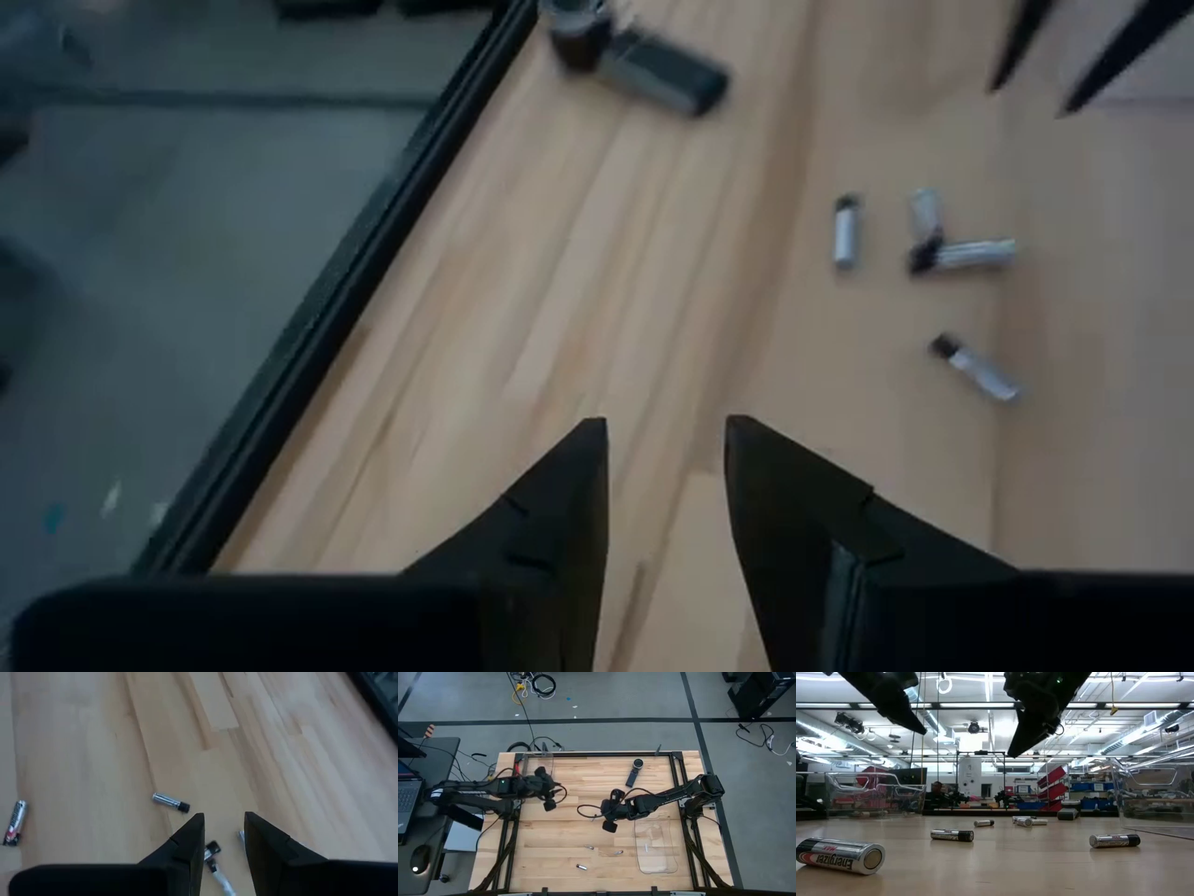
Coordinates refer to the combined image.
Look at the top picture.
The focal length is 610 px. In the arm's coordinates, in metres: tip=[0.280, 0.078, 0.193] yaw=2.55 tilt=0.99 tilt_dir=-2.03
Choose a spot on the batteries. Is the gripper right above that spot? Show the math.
Batteries: at (976, 366)
Where the gripper would land: (718, 638)
Offset right in the picture ~ 0.139 m
Offset up in the picture ~ 0.112 m
Picture right, in the arm's axes = (cos(yaw), sin(yaw)) = (cos(2.55), sin(2.55)) = (-0.830, 0.558)
Picture up, in the arm's axes = (-sin(yaw), cos(yaw)) = (-0.558, -0.830)
Move = offset right * picture right + offset up * picture up = 0.139 * (-0.830, 0.558) + 0.112 * (-0.558, -0.830) = (-0.178, -0.015) m
Goal = tip + move = (0.280, 0.078) + (-0.178, -0.015) = (0.102, 0.063) m
Length of the move = sqrt((-0.178)**2 + (-0.015)**2) = 0.179 m
Lined up (within 0.02 m)? 0.179 >= 0.02, so no
